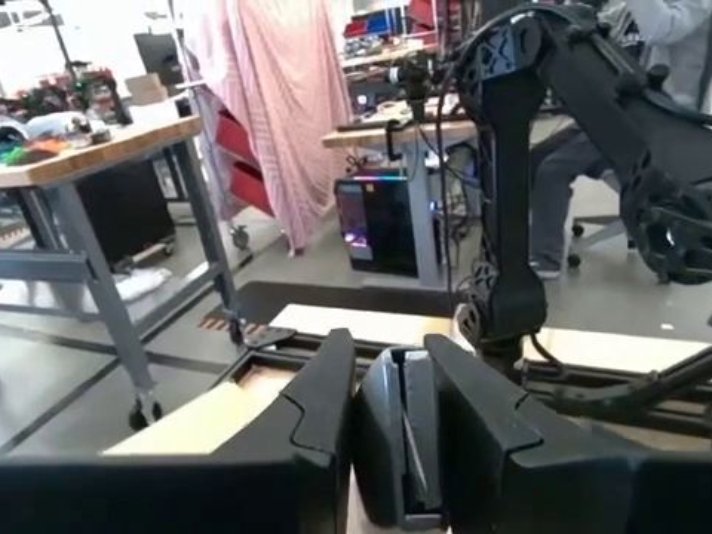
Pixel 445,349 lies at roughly 10 centimetres from the camera.
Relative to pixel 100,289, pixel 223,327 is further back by 86 centimetres.
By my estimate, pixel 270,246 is 326 centimetres from the camera.
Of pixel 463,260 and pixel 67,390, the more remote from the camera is pixel 463,260.
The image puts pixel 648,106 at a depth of 31 centimetres.
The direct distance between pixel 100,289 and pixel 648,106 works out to 159 centimetres.
